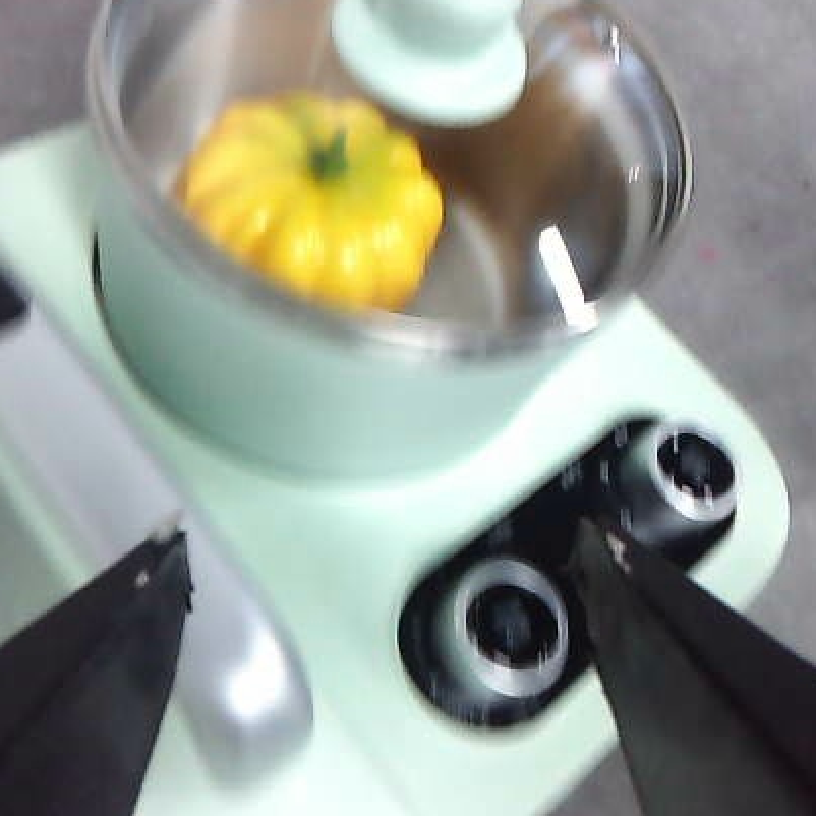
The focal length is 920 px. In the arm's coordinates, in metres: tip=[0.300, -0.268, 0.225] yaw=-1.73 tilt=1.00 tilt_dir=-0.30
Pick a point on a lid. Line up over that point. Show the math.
Lid: pixel (375, 23)
Going straight down, the gripper lands at: (311, 700)
Error right in the picture ≈ 0.001 m
Error up in the picture ≈ 0.140 m
Picture right, in the arm's axes = (cos(yaw), sin(yaw)) = (cos(-1.73), sin(-1.73)) = (-0.159, -0.987)
Picture up, in the arm's axes = (-sin(yaw), cos(yaw)) = (0.987, -0.159)
Move = error right * picture right + error up * picture up = 0.001 * (-0.159, -0.987) + 0.140 * (0.987, -0.159) = (0.138, -0.023) m
Target = tip + move = (0.300, -0.268) + (0.138, -0.023) = (0.438, -0.291) m
Length of the move = sqrt(0.138^2 + (-0.023)^2) = 0.140 m
Lined up before the move (within 0.02 m)? 0.140 >= 0.02, so no
